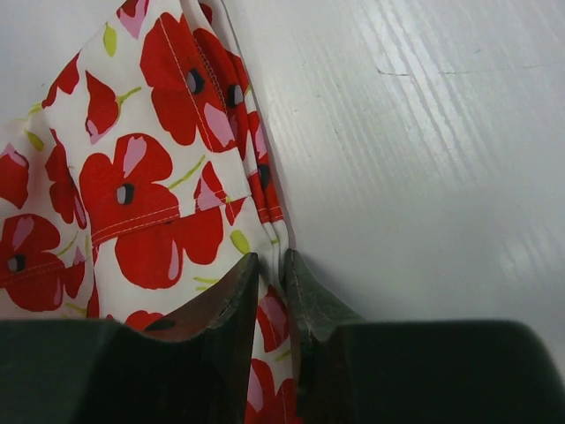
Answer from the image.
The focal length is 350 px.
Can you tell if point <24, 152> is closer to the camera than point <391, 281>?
No
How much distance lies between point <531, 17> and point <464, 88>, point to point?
Around 27 mm, point to point.
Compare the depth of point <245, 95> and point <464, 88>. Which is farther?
Point <245, 95> is more distant.
